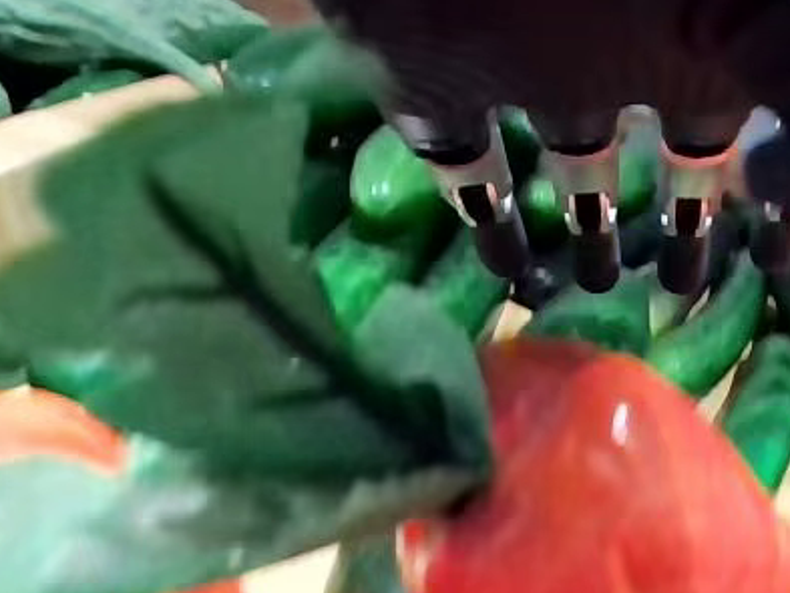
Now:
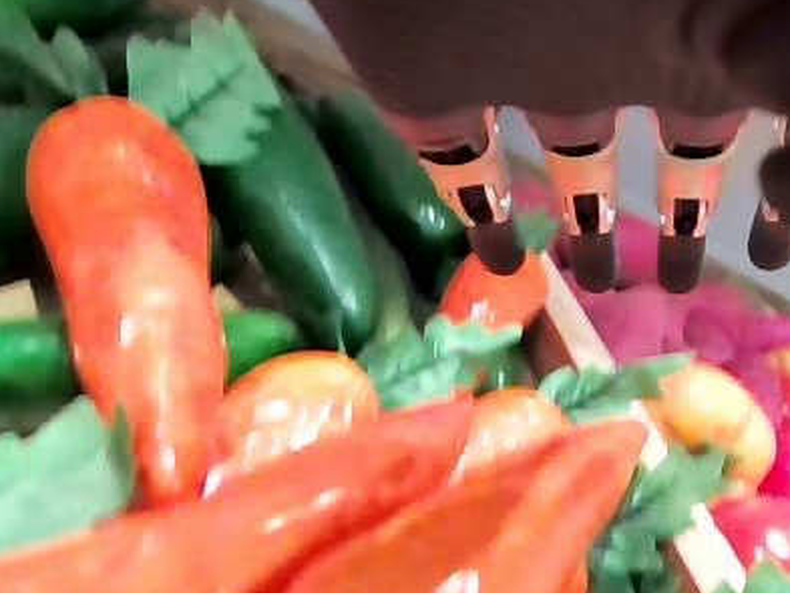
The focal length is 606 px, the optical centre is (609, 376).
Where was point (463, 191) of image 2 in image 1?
on the gripper
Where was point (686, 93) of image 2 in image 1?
on the gripper
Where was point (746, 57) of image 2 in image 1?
on the gripper
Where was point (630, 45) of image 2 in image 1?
on the gripper
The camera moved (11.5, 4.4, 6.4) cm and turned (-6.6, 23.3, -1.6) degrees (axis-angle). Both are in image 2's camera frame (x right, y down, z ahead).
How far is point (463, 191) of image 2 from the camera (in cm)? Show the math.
Same point in image 1: it moves with the camera, so can't triangulate
Depth by eye ≈ 14.9 cm
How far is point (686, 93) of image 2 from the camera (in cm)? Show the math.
Same point in image 1: it moves with the camera, so can't triangulate
Depth by eye ≈ 8.7 cm
